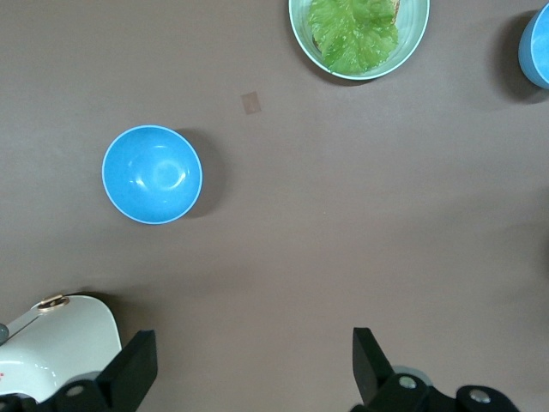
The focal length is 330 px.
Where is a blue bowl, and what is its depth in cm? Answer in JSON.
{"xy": [153, 173], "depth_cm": 49.3}
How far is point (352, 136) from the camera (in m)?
0.510
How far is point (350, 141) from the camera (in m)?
0.511
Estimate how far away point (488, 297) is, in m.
0.564
